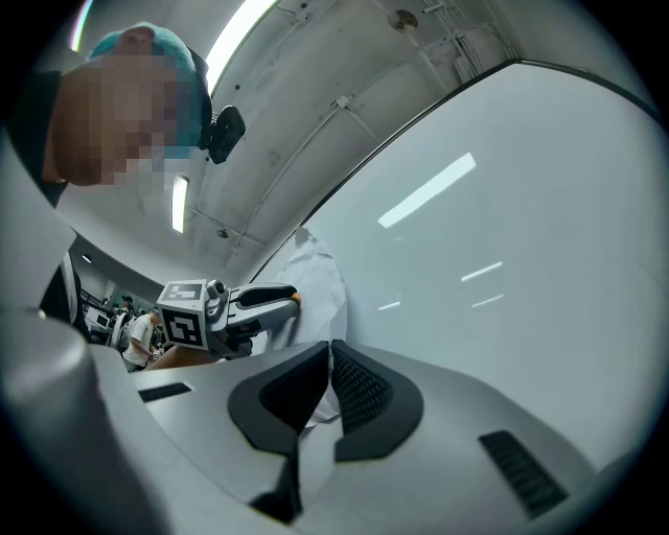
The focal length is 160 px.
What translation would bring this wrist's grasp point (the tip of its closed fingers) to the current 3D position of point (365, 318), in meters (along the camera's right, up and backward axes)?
(0.035, 0.004, -0.034)

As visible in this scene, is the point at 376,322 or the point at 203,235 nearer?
the point at 376,322

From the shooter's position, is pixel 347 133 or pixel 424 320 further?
pixel 347 133

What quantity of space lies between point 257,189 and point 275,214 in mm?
432

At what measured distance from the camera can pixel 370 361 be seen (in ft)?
0.25

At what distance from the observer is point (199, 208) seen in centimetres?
207.8

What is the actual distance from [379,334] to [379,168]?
0.24 metres

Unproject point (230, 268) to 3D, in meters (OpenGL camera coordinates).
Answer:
(-2.517, -0.056, -3.407)

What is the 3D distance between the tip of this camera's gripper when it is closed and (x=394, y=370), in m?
0.05

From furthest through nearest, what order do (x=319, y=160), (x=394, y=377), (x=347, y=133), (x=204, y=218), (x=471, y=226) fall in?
(x=204, y=218)
(x=319, y=160)
(x=347, y=133)
(x=471, y=226)
(x=394, y=377)

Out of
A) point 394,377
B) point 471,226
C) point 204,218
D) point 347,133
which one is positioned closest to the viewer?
point 394,377

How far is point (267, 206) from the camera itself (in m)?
1.97

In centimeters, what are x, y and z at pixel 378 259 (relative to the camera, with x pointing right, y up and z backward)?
(4.5, 0.6, -15.6)

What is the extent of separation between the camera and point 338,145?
129.3 centimetres

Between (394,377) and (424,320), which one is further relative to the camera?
(424,320)

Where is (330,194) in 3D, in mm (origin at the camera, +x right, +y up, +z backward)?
(-9, 161, -340)

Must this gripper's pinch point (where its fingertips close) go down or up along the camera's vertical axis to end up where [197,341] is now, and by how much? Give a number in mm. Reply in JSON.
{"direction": "down", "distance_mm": 50}

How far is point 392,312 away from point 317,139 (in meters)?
1.68

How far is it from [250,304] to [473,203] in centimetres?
31.5

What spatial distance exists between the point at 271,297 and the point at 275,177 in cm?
206.9

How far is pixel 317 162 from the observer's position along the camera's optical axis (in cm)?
146.3

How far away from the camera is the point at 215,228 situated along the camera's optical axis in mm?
2357

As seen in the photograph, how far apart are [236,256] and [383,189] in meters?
3.52

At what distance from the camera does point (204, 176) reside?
1.67 meters

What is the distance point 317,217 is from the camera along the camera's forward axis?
0.34 metres

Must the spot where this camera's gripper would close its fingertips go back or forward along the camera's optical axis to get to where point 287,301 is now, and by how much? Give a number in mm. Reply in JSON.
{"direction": "forward", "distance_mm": 116}

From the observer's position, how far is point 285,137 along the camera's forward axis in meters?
1.42
